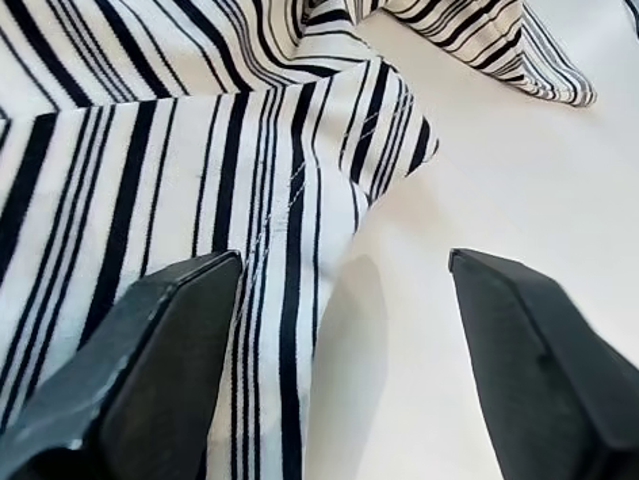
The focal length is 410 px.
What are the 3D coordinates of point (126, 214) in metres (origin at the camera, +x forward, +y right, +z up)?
(0.097, -0.044, 0.006)

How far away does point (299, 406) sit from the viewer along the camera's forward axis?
93 millimetres

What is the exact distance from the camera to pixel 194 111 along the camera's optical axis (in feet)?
0.386

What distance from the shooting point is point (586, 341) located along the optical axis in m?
0.058

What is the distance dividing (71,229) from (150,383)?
4.8cm

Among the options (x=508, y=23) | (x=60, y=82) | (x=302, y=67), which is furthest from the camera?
(x=508, y=23)

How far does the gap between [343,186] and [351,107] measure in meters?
0.031

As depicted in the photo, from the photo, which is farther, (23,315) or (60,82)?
(60,82)

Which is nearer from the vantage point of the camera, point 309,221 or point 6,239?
point 6,239

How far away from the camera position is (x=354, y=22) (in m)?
0.174

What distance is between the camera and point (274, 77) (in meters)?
0.142

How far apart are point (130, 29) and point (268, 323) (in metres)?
0.090

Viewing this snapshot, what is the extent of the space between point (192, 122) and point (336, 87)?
50 millimetres

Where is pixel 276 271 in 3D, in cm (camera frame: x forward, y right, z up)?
(10.6, -1.1, -0.8)

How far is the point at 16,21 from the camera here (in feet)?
0.336

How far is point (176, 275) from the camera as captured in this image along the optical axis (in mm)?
77

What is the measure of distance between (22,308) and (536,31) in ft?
1.001

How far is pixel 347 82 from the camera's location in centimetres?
13.9

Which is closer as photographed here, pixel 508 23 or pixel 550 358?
pixel 550 358

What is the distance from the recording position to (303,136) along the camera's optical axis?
5.04 inches

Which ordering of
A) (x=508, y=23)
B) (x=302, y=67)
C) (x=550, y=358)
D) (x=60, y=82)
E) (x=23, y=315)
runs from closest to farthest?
1. (x=550, y=358)
2. (x=23, y=315)
3. (x=60, y=82)
4. (x=302, y=67)
5. (x=508, y=23)

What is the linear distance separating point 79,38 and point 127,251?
60mm

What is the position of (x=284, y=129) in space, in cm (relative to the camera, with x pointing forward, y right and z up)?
(12.7, -1.0, 3.4)
